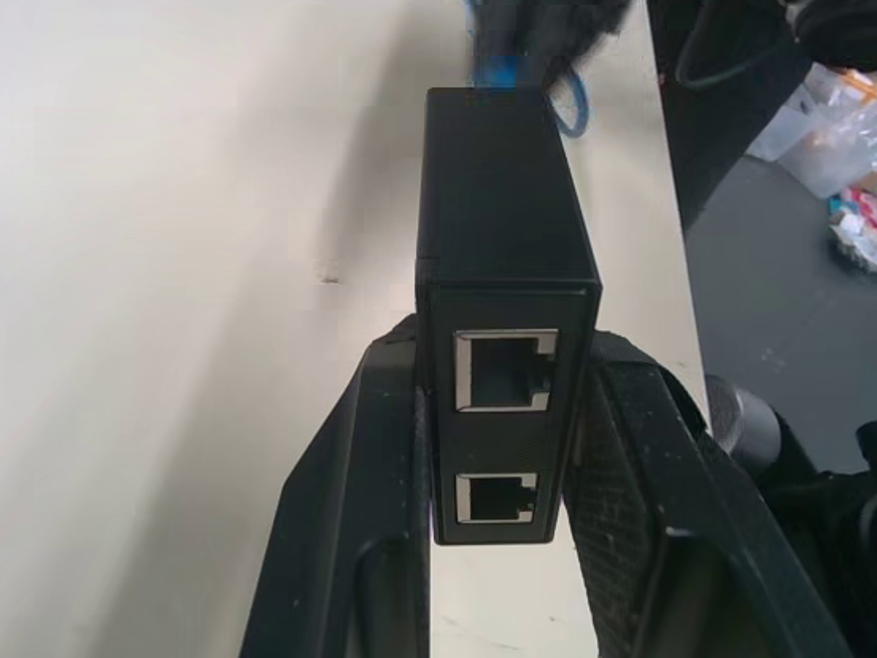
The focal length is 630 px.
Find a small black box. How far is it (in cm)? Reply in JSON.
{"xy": [504, 302], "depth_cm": 7.2}
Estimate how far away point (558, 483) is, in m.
0.087
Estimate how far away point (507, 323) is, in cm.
7.3
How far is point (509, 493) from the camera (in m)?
0.089
